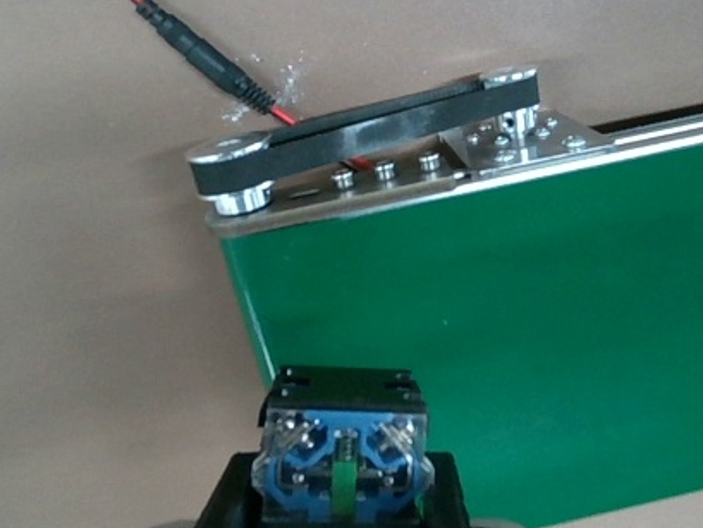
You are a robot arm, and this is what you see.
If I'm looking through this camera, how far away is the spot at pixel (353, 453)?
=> 138 mm
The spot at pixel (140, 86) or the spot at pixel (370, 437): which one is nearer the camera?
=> The spot at pixel (370, 437)
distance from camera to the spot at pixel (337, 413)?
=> 141 mm
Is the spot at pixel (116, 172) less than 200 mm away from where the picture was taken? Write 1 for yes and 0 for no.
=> 0
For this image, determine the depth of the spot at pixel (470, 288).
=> 227 mm
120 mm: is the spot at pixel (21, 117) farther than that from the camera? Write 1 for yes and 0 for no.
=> 1
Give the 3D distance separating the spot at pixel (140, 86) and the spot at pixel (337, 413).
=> 176 mm
